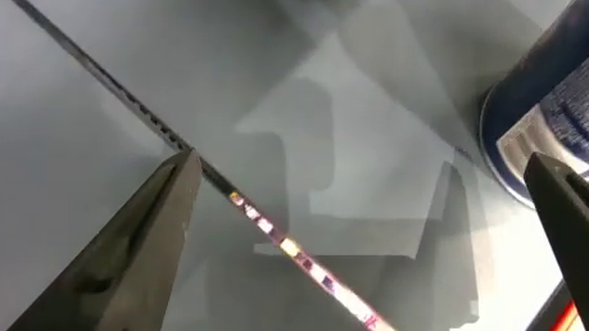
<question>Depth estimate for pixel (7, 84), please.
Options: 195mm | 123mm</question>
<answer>195mm</answer>
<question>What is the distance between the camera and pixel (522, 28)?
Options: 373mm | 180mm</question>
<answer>180mm</answer>
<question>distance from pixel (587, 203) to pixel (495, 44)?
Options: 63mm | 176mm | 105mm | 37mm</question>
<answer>105mm</answer>
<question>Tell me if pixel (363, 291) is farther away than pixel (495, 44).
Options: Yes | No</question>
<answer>No</answer>
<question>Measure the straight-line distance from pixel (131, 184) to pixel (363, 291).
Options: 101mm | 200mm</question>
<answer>101mm</answer>
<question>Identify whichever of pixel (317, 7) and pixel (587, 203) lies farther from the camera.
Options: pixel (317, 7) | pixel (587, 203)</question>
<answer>pixel (317, 7)</answer>
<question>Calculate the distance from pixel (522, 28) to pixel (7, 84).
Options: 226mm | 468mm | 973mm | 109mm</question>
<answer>226mm</answer>
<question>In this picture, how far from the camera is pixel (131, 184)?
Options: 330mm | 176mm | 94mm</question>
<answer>176mm</answer>
